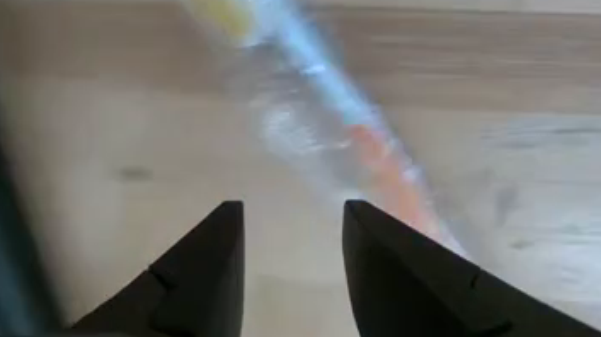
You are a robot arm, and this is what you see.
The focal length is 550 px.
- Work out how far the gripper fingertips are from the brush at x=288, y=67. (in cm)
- 4.0 cm.
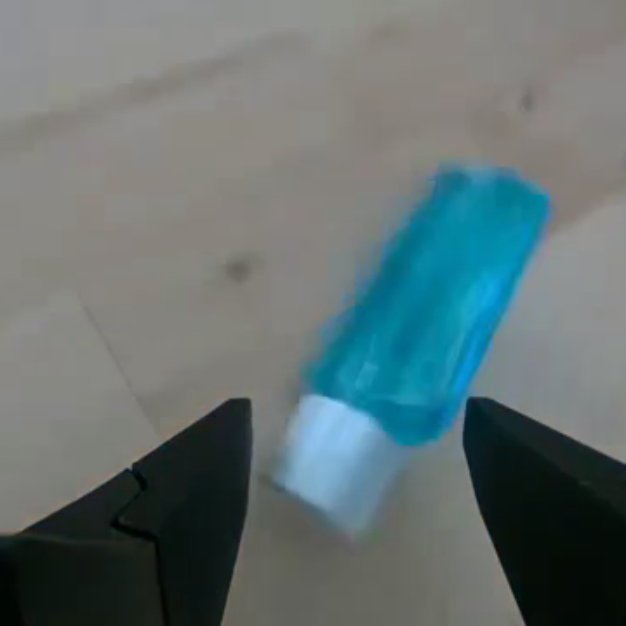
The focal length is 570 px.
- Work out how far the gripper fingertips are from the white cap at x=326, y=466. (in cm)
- 1.3 cm.
